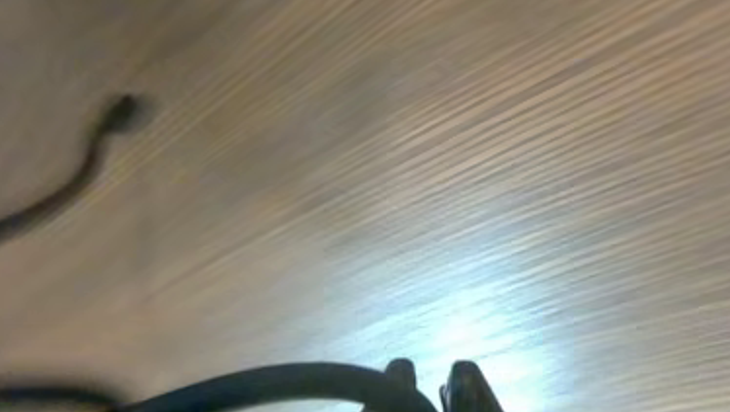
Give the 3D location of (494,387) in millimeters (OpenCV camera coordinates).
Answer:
(43, 59, 206)

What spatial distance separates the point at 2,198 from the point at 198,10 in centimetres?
15.9

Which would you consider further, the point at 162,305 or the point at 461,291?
the point at 162,305

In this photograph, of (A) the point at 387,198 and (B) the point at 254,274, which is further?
(B) the point at 254,274

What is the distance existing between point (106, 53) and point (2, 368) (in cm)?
23.8

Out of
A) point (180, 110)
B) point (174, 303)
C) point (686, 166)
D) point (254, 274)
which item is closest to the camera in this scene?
point (686, 166)

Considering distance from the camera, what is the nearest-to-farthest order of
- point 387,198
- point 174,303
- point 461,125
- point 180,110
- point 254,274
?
point 461,125, point 387,198, point 180,110, point 254,274, point 174,303

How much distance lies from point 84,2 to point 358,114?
10.4 centimetres

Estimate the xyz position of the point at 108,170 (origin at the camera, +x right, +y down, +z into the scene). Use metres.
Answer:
(-0.095, -0.014, 0.251)

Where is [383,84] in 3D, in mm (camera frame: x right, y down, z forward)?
(6, -33, 173)

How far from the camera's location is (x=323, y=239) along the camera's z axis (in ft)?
0.70

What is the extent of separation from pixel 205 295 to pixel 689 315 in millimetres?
176

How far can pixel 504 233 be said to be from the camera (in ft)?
0.58

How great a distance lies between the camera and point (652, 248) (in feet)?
0.51

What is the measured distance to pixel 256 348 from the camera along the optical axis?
257mm

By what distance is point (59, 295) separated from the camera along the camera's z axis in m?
0.31

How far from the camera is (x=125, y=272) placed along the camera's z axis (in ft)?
0.91

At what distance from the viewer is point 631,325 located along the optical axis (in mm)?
169

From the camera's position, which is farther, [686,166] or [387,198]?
[387,198]

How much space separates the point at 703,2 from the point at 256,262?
0.17m

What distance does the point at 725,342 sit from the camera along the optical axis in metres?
0.16

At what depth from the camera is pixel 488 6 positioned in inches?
5.82

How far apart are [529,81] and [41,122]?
19.5cm
